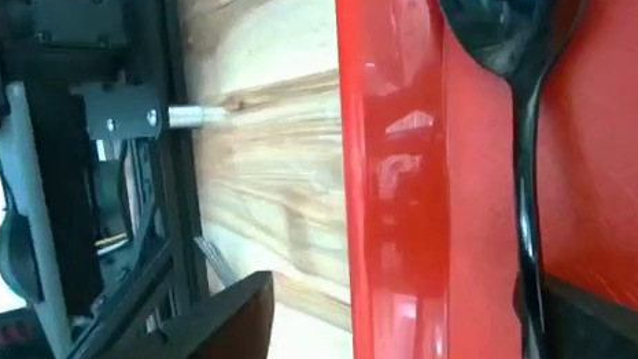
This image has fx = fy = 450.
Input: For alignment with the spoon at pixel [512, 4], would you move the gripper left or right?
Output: It's right for the spoon at pixel [512, 4].
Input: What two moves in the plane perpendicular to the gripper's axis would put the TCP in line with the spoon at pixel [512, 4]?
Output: The gripper should go 2.2 cm to the right and 6.4 cm up.
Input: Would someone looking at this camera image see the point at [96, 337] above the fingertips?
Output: No.
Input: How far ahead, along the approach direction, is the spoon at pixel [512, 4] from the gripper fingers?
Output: 0.9 cm along the approach axis.
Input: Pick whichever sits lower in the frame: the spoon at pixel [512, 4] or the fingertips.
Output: The fingertips are lower in the frame.
